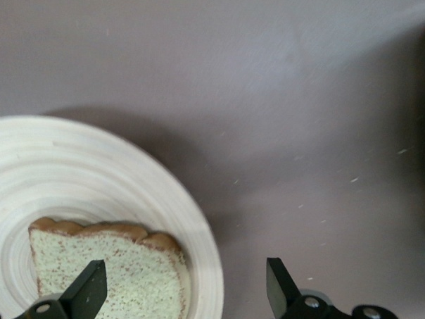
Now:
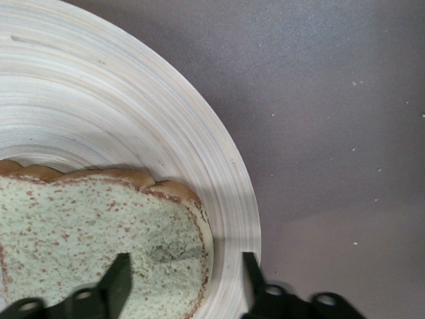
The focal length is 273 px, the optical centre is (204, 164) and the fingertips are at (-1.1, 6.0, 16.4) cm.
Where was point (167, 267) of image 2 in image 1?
[155, 297]
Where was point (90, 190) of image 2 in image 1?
[101, 241]
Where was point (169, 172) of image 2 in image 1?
[157, 227]
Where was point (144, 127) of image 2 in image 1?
[139, 197]
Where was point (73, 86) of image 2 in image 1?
[91, 171]
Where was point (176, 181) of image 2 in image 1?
[162, 233]
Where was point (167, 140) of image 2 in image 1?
[155, 206]
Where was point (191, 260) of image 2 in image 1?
[172, 292]
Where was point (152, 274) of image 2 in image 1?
[145, 302]
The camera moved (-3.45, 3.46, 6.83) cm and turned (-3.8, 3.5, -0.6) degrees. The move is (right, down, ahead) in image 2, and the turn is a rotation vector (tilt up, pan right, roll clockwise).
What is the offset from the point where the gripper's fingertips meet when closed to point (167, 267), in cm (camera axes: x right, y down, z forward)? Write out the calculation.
In image 1: (155, 297)
Lens distortion: small
Without the rotation = (155, 297) rotated by (3.8, -3.5, 0.6) degrees = (138, 276)
Parallax in x = 138 − 167 = -29 px
Pixels from centre = 138 − 204 = -66 px
Depth = (focal length × move right − pixels from centre × move ahead) ÷ parallax = (273 × (-3.45) − (-66) × 6.83) ÷ (-29) = (-941.85 − (-450.78)) ÷ (-29) = -491.07 ÷ (-29) = 16.9 cm
Right of the camera = (x − centre x) × depth ÷ focal length = (167 − 204) × 16.9 ÷ 273 = -2.3 cm
Down from the camera = (y − centre y) × depth ÷ focal length = (267 − 164) × 16.9 ÷ 273 = 6.4 cm
From the fingertips = (right, down, depth) − fingertips = (-2.3, 6.4, 16.9) − (-1.1, 6.0, 16.4) = (-1.2, 0.4, 0.5) cm
If I closed now, would that point be between the fingertips? yes
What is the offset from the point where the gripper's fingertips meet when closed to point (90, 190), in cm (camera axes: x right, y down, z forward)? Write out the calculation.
In image 1: (101, 241)
Lens distortion: small
Without the rotation = (101, 241) rotated by (3.8, -3.5, 0.6) degrees = (83, 222)
Parallax in y = 222 − 190 = 32 px
Pixels from centre = 222 − 164 = 58 px
Depth = (focal length × move down − pixels from centre × move ahead) ÷ parallax = (273 × 3.46 − 58 × 6.83) ÷ 32 = (944.58 − 396.14) ÷ 32 = 548.44 ÷ 32 = 17.1 cm
Right of the camera = (x − centre x) × depth ÷ focal length = (90 − 204) × 17.1 ÷ 273 = -7.1 cm
Down from the camera = (y − centre y) × depth ÷ focal length = (190 − 164) × 17.1 ÷ 273 = 1.6 cm
From the fingertips = (right, down, depth) − fingertips = (-7.1, 1.6, 17.1) − (-1.1, 6.0, 16.4) = (-6.0, -4.4, 0.7) cm
If I closed now, would that point be between the fingertips? no
